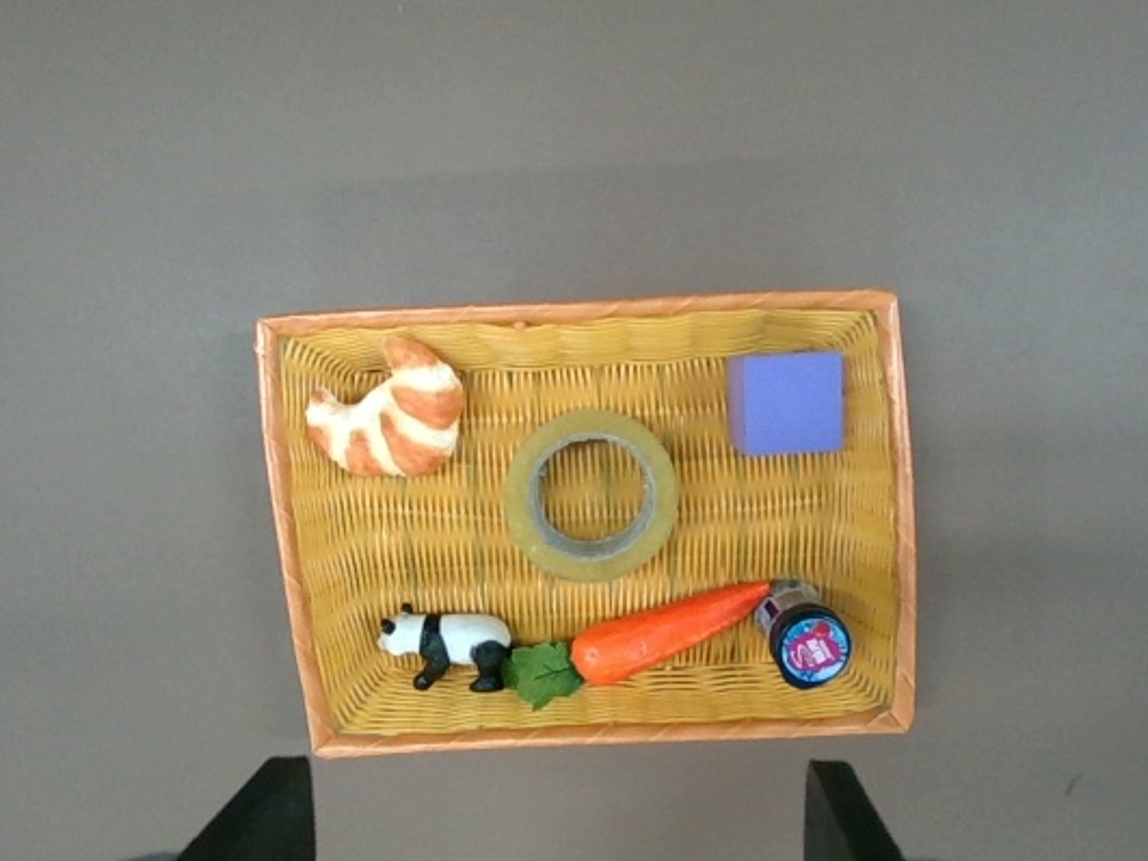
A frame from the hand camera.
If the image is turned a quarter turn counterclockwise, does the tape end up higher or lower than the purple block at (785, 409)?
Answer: lower
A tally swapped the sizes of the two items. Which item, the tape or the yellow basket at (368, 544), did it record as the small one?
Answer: the yellow basket
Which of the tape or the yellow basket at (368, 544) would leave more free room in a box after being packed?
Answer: the tape
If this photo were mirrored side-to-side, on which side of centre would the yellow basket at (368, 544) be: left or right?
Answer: right
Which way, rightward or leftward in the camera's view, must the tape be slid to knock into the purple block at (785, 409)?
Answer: rightward
